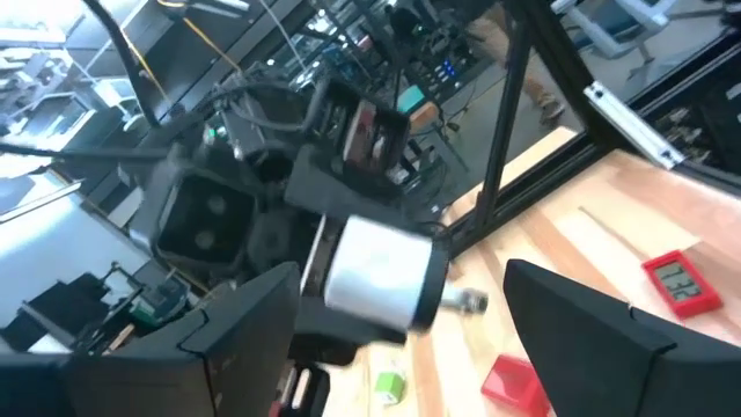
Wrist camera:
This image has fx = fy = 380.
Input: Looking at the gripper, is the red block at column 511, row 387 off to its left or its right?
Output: Right, judging by the image.
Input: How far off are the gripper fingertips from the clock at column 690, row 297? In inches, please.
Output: About 13.5 inches straight-line.
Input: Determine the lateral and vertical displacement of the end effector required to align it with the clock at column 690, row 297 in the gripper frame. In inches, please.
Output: The gripper should go 10.4 inches right and 4.8 inches down.
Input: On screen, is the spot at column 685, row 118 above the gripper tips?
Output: Yes.
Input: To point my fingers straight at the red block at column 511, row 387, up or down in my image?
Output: The gripper should go down.
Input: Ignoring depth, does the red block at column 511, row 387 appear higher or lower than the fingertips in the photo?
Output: The red block at column 511, row 387 is lower in the photo.
